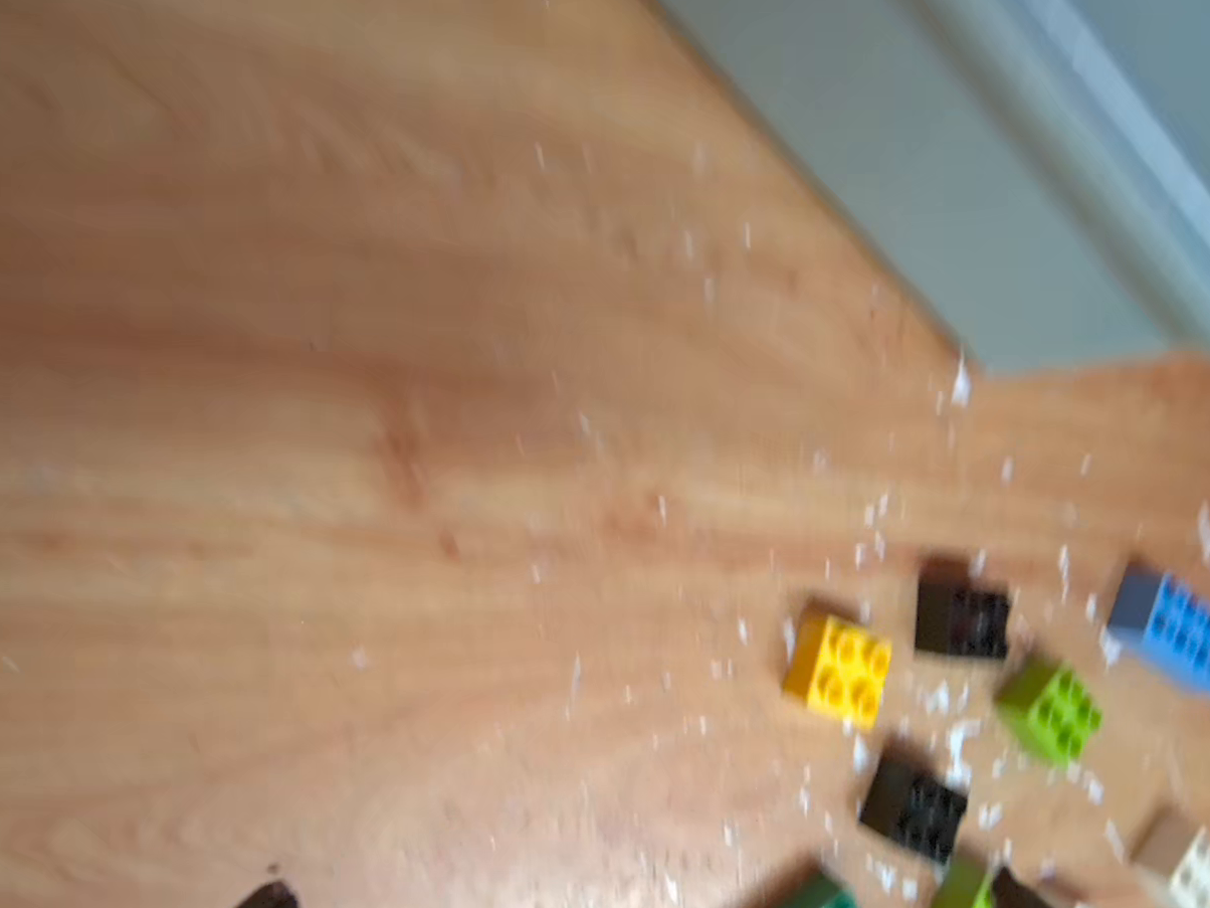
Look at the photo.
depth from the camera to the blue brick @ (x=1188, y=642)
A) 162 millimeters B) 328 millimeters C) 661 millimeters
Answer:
B)
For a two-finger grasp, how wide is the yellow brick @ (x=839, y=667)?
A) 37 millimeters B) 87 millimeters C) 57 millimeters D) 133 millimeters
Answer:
A)
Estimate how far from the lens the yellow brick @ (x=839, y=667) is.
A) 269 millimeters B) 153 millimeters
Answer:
A)
